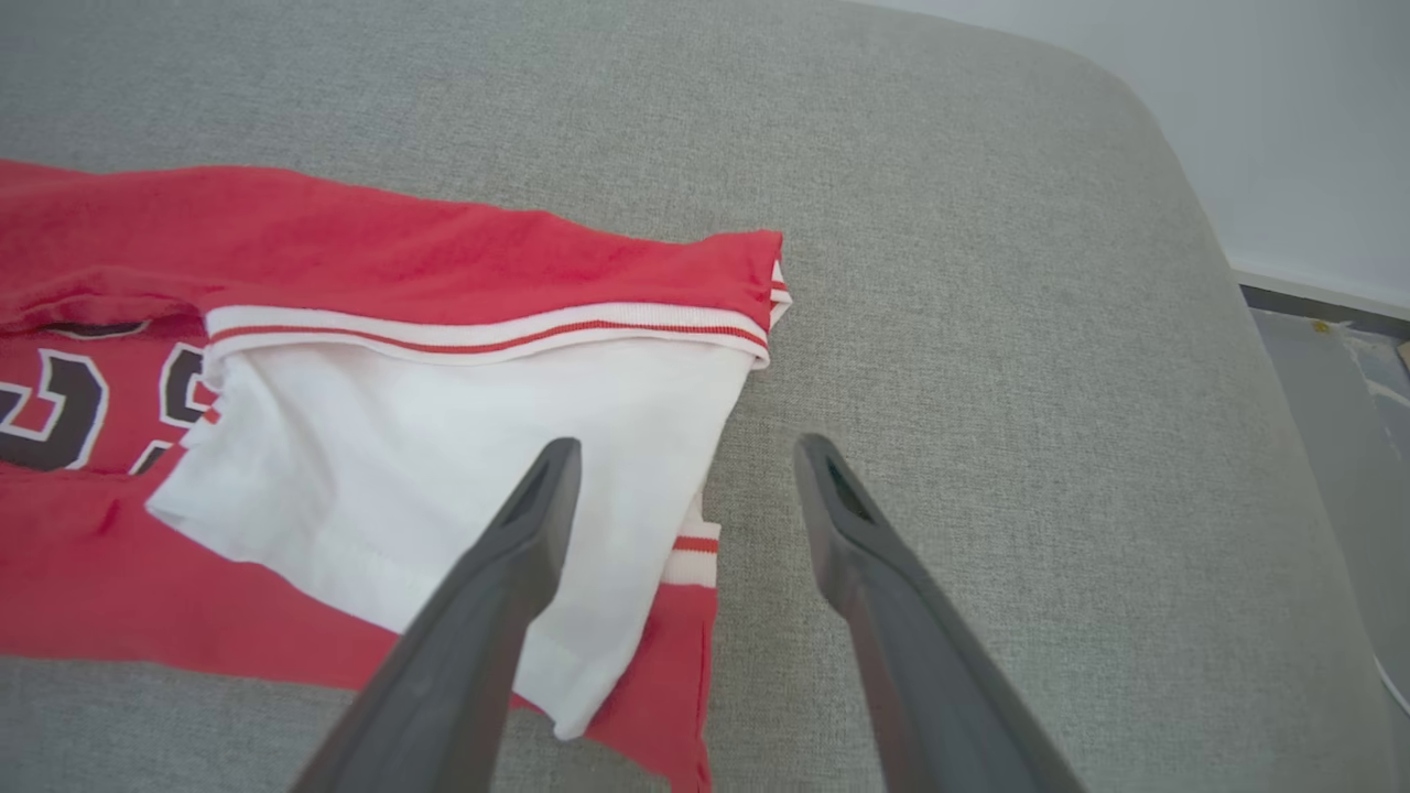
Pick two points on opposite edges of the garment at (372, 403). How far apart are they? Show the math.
True size: about 15.9 cm
Opposite edges: (337, 684), (399, 196)
Size in the image = sqrt((399 - 337)^2 + (684 - 196)^2) = 492 px
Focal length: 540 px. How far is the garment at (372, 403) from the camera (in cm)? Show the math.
Distance = focal length * true size / size in the image = 540 * 15.9 / 492 = 17.5 cm
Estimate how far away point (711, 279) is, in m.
0.183
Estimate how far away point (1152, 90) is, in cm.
48.3
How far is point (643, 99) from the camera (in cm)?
24.2
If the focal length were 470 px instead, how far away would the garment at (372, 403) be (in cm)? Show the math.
Distance = focal length * true size / size in the image = 470 * 15.9 / 492 = 15.2 cm
